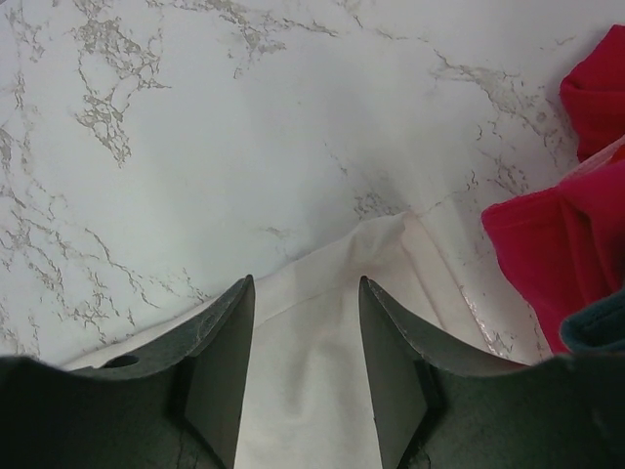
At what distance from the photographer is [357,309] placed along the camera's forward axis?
19.7 cm

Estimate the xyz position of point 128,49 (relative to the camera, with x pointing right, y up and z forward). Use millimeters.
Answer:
(-111, 113, 231)

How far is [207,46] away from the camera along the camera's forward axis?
218mm

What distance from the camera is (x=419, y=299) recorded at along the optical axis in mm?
191

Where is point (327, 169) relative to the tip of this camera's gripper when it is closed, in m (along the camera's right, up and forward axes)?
(0.011, 0.055, 0.053)

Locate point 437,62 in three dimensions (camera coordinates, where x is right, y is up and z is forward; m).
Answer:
(0.064, 0.087, 0.190)

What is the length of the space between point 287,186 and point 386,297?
103 millimetres

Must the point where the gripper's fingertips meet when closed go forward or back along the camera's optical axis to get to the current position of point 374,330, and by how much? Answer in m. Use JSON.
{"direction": "back", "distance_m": 0.032}

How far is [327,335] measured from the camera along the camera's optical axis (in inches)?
7.94

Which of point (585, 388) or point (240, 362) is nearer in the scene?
point (585, 388)

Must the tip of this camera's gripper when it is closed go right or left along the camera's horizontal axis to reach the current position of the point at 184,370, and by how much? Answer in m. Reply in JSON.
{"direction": "left", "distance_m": 0.021}

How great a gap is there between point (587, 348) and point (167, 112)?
8.90 inches

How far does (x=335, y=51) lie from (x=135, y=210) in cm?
14.7

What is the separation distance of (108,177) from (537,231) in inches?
9.06

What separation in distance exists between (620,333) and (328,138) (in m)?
0.147

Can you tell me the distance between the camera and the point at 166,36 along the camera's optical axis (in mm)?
225

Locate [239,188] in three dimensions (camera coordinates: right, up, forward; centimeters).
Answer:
(-4.0, 2.6, 21.4)

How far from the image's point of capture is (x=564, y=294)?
0.432 ft

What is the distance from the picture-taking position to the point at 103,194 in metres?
0.234

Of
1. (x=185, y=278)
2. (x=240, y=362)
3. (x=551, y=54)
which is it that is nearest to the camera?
(x=240, y=362)

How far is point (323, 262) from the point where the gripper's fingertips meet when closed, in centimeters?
5.0

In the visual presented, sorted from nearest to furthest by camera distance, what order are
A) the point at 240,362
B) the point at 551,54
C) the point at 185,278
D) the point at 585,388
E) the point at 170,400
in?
1. the point at 585,388
2. the point at 170,400
3. the point at 240,362
4. the point at 551,54
5. the point at 185,278

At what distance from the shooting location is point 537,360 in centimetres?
17.9

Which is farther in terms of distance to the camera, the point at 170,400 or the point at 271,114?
the point at 271,114

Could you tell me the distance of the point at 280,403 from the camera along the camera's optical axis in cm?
20.8

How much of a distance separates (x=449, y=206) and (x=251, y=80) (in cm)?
12.7
